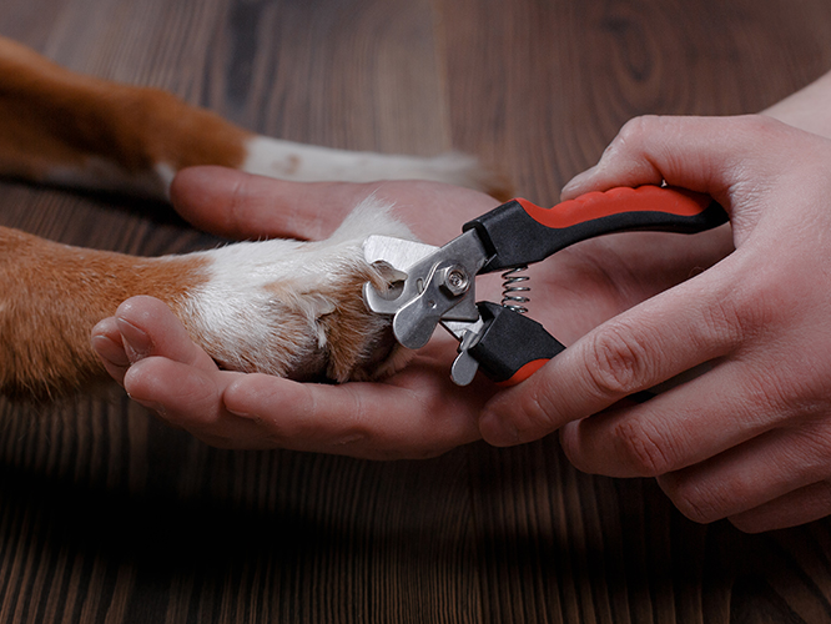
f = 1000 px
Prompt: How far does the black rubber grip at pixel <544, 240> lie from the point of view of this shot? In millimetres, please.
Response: 327

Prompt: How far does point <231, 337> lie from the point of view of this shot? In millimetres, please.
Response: 349

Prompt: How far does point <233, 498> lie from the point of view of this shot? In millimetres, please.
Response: 413

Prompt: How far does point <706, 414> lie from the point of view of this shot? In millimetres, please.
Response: 323

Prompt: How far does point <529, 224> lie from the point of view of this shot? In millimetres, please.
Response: 326

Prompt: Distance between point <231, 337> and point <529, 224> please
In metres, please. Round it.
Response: 0.11

